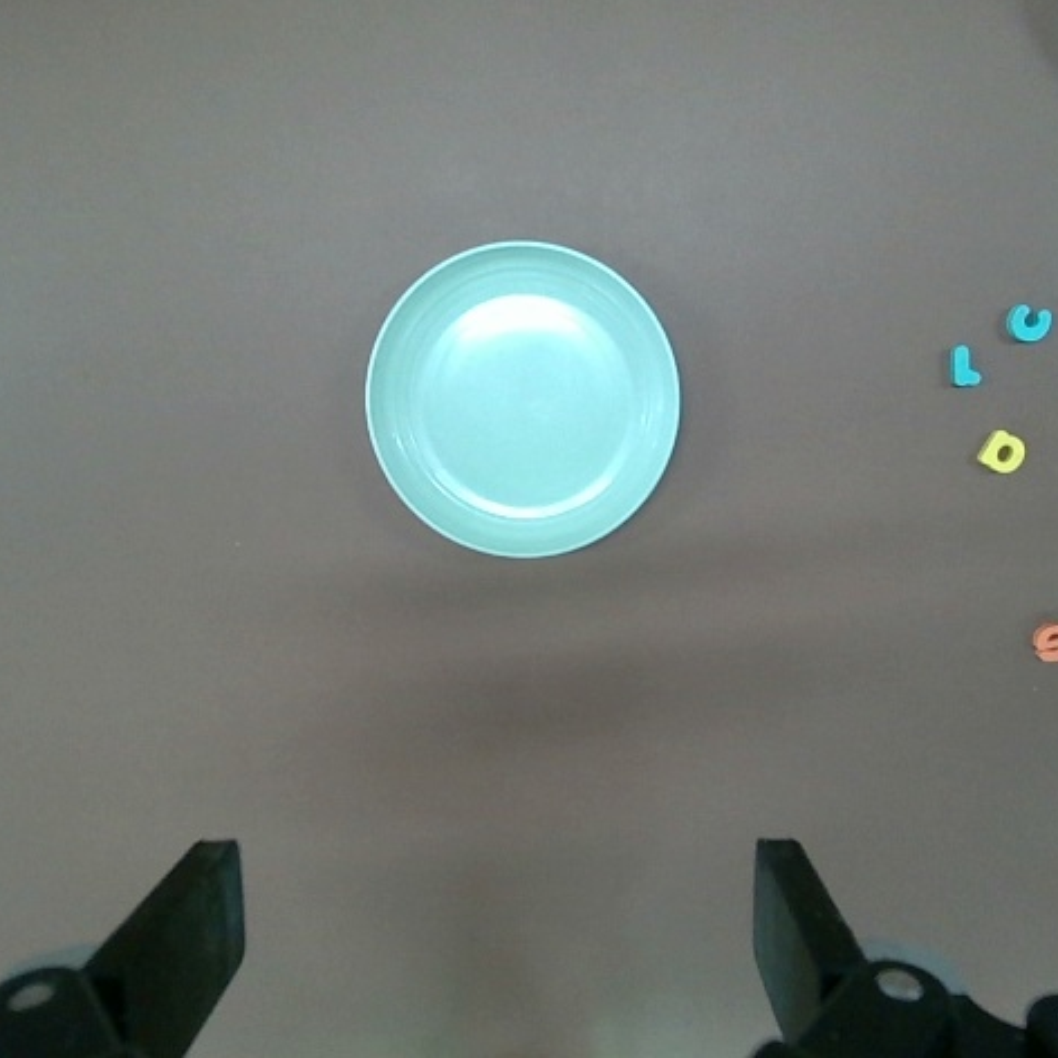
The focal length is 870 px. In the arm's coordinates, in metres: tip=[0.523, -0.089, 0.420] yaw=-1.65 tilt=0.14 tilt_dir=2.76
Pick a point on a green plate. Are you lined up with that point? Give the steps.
Green plate: pixel (521, 384)
Spot straight below the gripper: (566, 484)
Error right in the picture ≈ -0.027 m
Error up in the picture ≈ 0.065 m
Picture right, in the arm's axes = (cos(yaw), sin(yaw)) = (cos(-1.65), sin(-1.65)) = (-0.079, -0.997)
Picture up, in the arm's axes = (-sin(yaw), cos(yaw)) = (0.997, -0.079)
Move = error right × picture right + error up × picture up = -0.027 × (-0.079, -0.997) + 0.065 × (0.997, -0.079) = (0.067, 0.022) m
Target = tip + move = (0.523, -0.089) + (0.067, 0.022) = (0.590, -0.067) m
Length of the move = √(0.067² + 0.022²) = 0.071 m
Lined up (within 0.02 m)? 0.071 ≥ 0.02, so no
